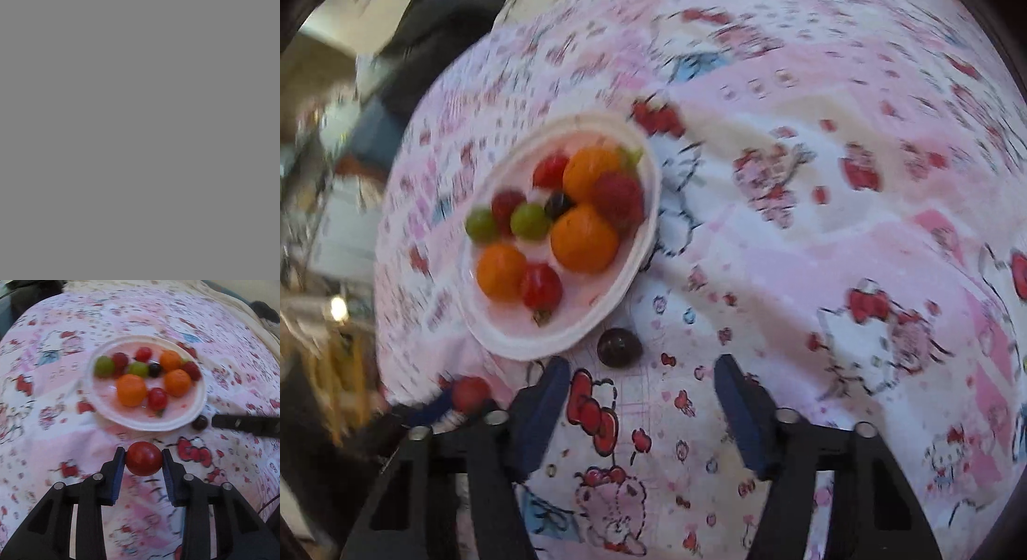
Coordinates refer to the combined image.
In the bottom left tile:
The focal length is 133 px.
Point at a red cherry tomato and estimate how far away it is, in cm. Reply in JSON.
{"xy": [143, 458], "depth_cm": 10.3}
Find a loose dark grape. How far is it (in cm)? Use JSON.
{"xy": [200, 422], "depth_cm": 18.0}
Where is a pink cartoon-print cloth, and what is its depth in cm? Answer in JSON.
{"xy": [56, 431], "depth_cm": 14.0}
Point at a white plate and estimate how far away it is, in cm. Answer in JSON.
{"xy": [200, 407], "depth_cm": 17.7}
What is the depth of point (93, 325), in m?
0.25
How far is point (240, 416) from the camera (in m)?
0.11
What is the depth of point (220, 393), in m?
0.20
